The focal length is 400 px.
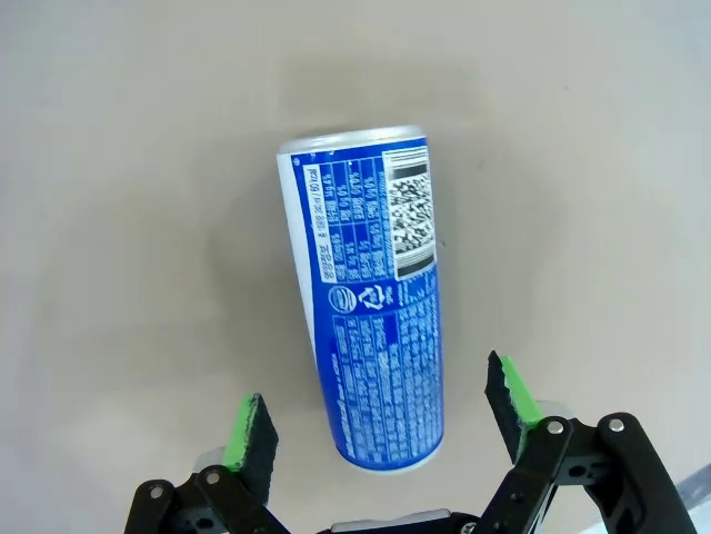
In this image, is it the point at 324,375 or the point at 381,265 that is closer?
the point at 381,265

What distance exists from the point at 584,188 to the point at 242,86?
0.166 m

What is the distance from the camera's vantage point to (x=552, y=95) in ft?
0.526

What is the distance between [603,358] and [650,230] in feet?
0.274

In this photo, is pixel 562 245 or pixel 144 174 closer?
pixel 144 174

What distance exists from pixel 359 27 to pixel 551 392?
0.723 ft

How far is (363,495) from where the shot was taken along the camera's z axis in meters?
0.228

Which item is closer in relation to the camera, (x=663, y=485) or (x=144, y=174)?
(x=663, y=485)

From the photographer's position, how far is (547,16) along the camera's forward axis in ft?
0.483

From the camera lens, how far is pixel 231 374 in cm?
18.8

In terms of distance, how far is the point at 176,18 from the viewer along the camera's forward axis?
5.21 inches

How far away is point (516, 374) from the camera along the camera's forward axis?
0.131 m

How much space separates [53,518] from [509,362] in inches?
14.27

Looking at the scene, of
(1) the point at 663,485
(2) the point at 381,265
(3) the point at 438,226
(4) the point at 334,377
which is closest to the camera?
(1) the point at 663,485

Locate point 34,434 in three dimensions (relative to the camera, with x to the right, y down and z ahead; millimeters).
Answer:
(-213, 107, 190)

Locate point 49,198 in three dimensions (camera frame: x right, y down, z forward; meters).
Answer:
(-0.144, -0.035, 0.149)

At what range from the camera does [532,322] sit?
198mm

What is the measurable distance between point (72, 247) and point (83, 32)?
10.0 centimetres

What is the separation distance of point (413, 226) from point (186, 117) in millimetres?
103

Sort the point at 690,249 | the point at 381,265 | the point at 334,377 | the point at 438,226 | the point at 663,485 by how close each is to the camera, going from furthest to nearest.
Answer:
the point at 690,249, the point at 438,226, the point at 334,377, the point at 381,265, the point at 663,485

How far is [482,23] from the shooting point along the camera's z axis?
147 mm

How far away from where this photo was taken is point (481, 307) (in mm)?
191

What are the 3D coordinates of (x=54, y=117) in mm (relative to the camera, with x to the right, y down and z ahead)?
(-137, -71, 137)
